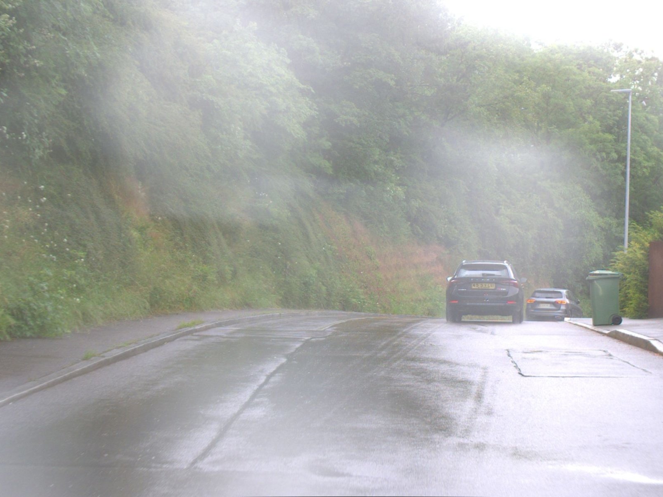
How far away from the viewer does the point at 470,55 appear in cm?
7331

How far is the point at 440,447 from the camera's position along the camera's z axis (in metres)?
10.3

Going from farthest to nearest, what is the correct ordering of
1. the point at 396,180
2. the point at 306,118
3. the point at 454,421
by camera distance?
the point at 396,180 > the point at 306,118 > the point at 454,421

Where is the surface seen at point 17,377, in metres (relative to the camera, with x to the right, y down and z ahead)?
(-3.10, 1.26, 14.04)

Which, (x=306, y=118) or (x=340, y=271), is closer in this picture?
(x=306, y=118)

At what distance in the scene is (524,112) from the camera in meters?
73.1

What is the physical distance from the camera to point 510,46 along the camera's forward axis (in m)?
73.9

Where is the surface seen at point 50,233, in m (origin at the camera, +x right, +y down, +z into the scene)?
(-4.58, -0.24, 23.23)

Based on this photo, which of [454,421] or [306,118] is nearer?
[454,421]

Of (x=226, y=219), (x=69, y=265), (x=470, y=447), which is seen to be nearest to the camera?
(x=470, y=447)

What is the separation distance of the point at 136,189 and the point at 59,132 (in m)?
8.60

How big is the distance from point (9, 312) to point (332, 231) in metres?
36.6

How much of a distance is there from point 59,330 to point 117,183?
9.67 metres

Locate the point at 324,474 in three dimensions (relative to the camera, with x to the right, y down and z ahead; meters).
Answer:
(-0.04, 1.43, 9.07)

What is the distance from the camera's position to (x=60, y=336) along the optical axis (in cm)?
1921

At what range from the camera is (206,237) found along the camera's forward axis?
35161 mm

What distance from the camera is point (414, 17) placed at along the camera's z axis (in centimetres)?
5705

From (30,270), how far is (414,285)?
143 ft

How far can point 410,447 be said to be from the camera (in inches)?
404

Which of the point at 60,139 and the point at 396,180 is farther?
the point at 396,180

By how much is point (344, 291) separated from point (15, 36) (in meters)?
31.0

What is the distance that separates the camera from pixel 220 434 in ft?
35.7

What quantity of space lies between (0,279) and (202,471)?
9.81 m
